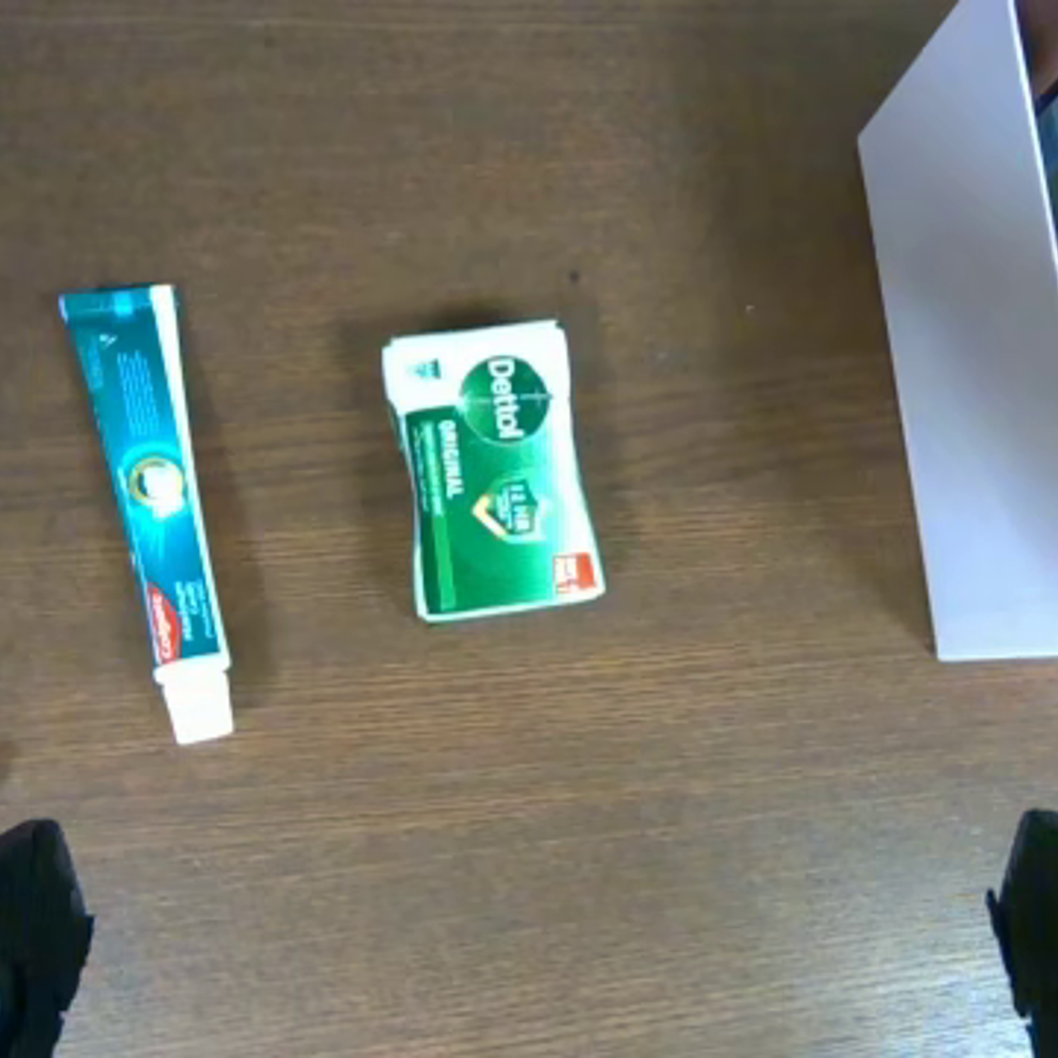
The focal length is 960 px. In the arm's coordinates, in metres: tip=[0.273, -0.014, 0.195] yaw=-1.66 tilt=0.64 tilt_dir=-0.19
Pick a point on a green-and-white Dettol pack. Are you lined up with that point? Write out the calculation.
Green-and-white Dettol pack: pixel (477, 383)
Spot straight below the gripper: (493, 759)
Offset right in the image ≈ -0.008 m
Offset up in the image ≈ 0.112 m
Image right, in the arm's axes = (cos(yaw), sin(yaw)) = (cos(-1.66), sin(-1.66)) = (-0.089, -0.996)
Image up, in the arm's axes = (-sin(yaw), cos(yaw)) = (0.996, -0.089)
Move = offset right × image right + offset up × image up = -0.008 × (-0.089, -0.996) + 0.112 × (0.996, -0.089) = (0.112, -0.002) m
Target = tip + move = (0.273, -0.014) + (0.112, -0.002) = (0.385, -0.016) m
Distance to move = √(0.112² + (-0.002)²) = 0.112 m
Lined up (within 0.02 m)? 0.112 ≥ 0.02, so no
